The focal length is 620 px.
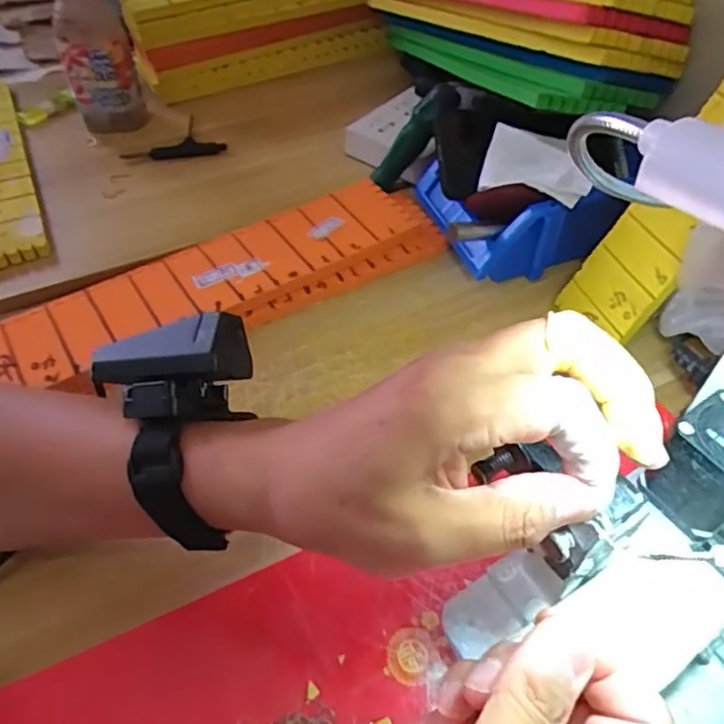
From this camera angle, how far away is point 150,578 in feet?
1.217

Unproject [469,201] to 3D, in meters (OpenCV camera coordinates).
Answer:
(0.082, -0.123, 0.474)

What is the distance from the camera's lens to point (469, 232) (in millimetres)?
472

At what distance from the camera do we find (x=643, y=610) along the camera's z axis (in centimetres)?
31.3

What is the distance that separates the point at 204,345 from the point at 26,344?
24.6cm

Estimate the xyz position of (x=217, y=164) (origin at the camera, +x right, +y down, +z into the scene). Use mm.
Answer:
(-151, -206, 638)

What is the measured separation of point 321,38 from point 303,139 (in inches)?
7.55

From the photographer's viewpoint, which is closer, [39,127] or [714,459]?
[714,459]

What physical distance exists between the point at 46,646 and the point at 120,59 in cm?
55.7

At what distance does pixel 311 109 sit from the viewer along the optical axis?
723 mm

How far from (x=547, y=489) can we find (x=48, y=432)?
0.750 feet

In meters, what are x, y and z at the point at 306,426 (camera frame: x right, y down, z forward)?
(-0.022, 0.025, 0.245)

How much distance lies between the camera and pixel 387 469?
0.217 metres

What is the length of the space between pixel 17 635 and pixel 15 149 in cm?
52.2

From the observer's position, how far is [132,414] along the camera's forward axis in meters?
0.282

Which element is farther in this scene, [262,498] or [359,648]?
[359,648]

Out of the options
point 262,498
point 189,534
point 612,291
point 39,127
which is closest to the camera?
point 262,498

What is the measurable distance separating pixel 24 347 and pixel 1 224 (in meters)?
0.181

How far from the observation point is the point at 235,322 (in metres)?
0.281

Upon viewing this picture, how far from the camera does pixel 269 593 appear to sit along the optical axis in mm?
365

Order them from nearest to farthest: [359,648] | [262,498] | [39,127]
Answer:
1. [262,498]
2. [359,648]
3. [39,127]

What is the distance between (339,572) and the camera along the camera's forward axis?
367 mm

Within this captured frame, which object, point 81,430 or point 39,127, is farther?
point 39,127
